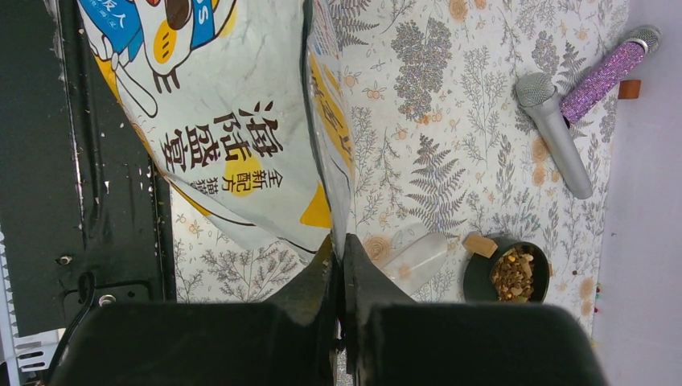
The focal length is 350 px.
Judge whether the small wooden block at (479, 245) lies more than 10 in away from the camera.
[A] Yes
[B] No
[A]
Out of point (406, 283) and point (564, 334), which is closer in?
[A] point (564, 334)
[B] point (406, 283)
[A]
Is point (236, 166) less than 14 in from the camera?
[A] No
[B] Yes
[B]
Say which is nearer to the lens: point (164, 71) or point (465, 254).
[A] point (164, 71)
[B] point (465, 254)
[A]
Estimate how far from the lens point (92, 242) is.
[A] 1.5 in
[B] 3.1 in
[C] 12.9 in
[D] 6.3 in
[C]
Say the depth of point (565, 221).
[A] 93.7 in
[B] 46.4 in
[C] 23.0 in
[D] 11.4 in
[C]
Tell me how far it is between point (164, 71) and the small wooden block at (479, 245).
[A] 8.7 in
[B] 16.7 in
[B]
